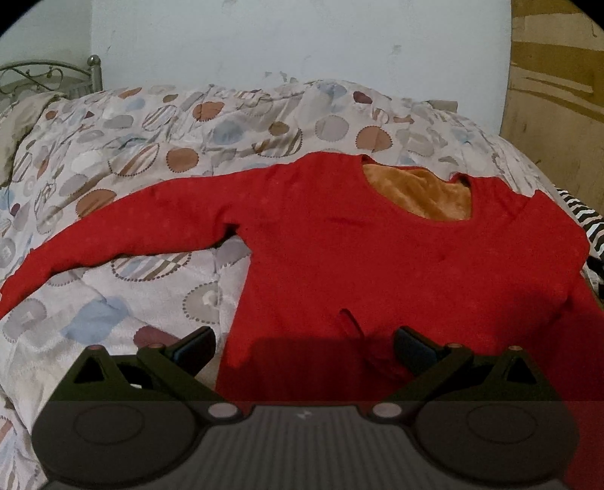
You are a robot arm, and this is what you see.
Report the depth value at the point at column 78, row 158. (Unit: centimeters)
roughly 33.1 centimeters

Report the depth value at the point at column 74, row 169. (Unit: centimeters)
roughly 31.9 centimeters

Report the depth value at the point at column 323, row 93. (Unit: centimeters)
roughly 47.3 centimeters

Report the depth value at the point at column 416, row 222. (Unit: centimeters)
roughly 26.1 centimeters

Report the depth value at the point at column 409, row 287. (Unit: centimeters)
roughly 18.7 centimeters

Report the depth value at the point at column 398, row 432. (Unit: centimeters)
roughly 4.9 centimeters

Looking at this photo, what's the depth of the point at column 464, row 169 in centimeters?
roughly 39.4 centimeters

